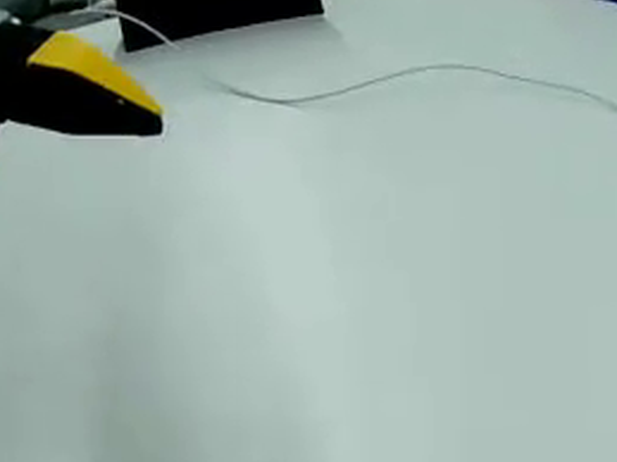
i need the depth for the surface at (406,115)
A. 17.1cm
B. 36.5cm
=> B
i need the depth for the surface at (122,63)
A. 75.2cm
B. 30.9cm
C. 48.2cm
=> C
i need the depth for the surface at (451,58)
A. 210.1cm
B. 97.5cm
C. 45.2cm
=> C
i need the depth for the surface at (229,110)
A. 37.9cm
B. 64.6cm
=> A
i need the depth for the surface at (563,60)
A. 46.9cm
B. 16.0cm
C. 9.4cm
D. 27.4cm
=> A
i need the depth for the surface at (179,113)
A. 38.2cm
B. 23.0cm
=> A
